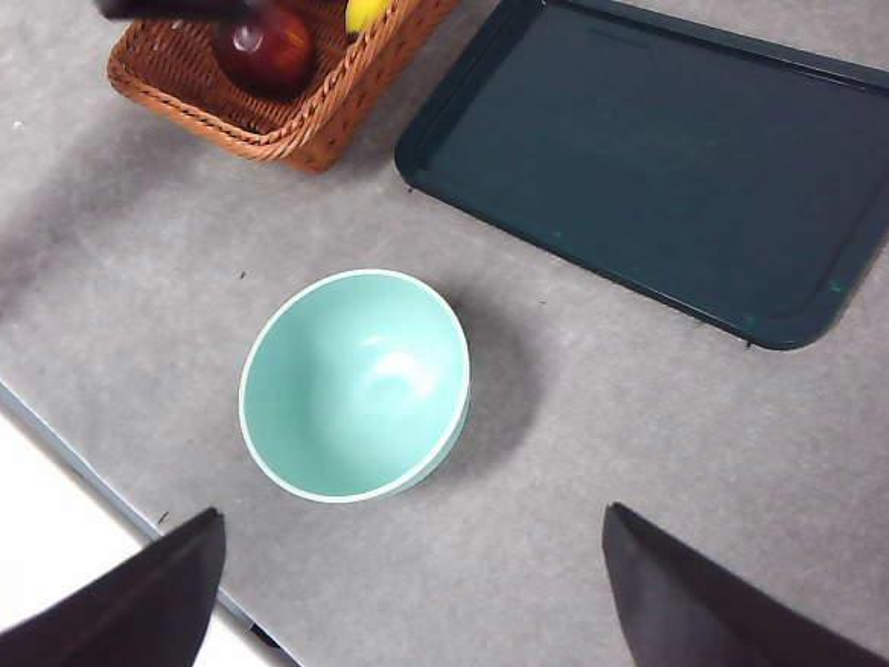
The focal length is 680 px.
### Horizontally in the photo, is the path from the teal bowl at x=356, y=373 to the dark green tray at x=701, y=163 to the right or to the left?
right

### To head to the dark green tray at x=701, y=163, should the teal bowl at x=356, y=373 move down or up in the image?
up

